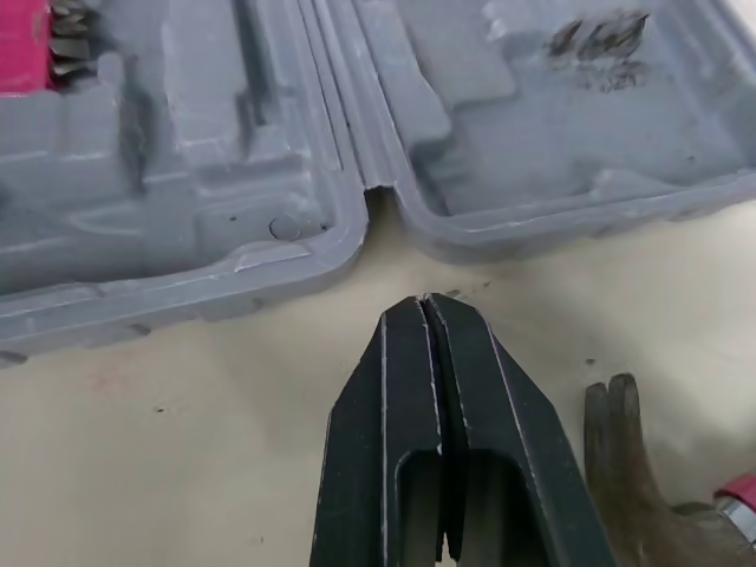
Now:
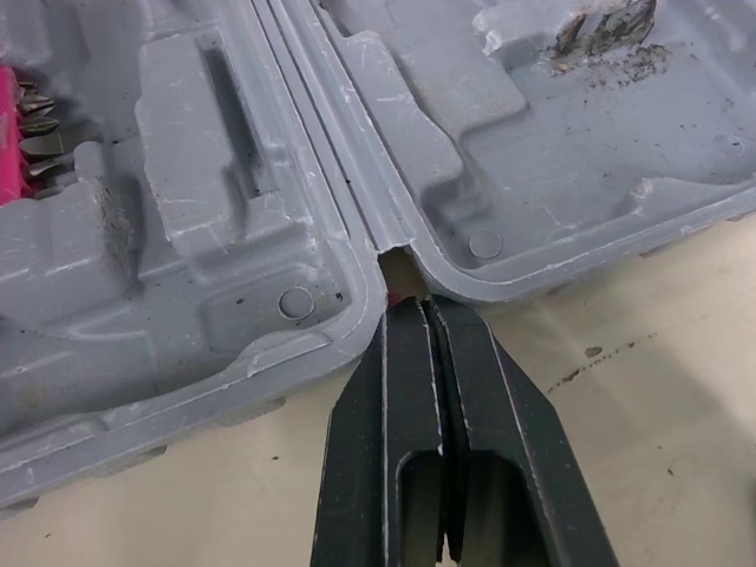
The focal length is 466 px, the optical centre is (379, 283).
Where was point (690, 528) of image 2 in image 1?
hidden
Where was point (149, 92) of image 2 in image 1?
moved
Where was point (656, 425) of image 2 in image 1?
hidden
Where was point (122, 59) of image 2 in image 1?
out of view
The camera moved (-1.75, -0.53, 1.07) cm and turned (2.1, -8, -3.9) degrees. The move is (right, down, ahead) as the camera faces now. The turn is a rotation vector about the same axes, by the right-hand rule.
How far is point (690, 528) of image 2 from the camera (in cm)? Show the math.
Match in image 1: hidden, so can't triangulate
Estimated depth ≈ 9.4 cm
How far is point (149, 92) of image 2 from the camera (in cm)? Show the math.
Match in image 1: it moved, so can't triangulate
Estimated depth ≈ 11.8 cm
